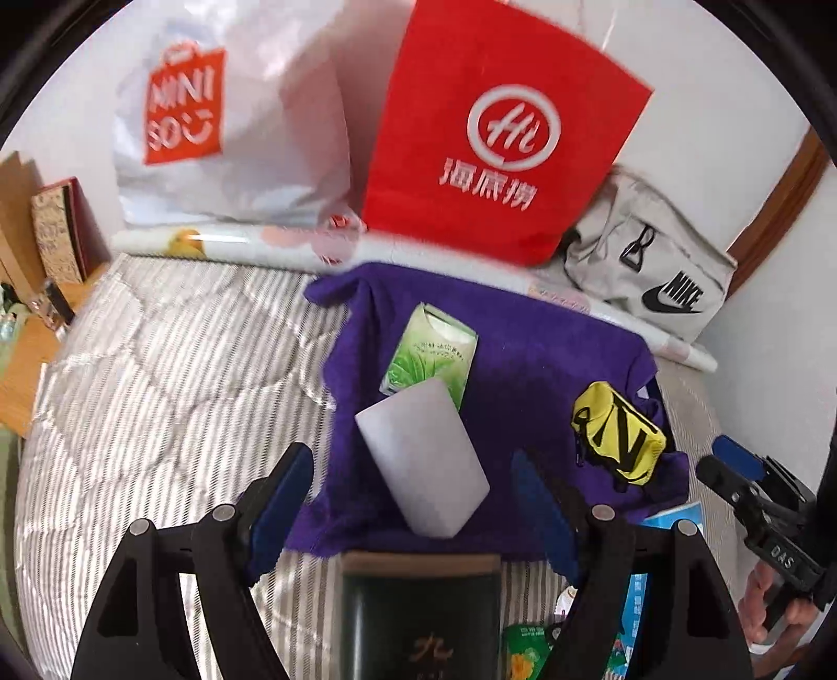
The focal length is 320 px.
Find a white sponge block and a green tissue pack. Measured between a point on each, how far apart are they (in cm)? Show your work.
White sponge block: pixel (421, 461), depth ~ 16.4 cm
Green tissue pack: pixel (431, 353), depth ~ 22.2 cm
Gap in the image plane ~ 5.9 cm
Depth gap = 22.2 - 16.4 = 5.8 cm
Straight-line distance = sqrt(gap in the image plane**2 + depth gap**2) = sqrt(5.9**2 + 5.8**2) = 8.3 cm
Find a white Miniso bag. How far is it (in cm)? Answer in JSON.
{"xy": [219, 121], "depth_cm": 14.8}
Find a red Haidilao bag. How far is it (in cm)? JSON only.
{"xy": [501, 136], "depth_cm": 22.5}
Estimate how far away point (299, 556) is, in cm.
16.2
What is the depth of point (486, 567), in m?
0.13
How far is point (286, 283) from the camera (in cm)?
26.0
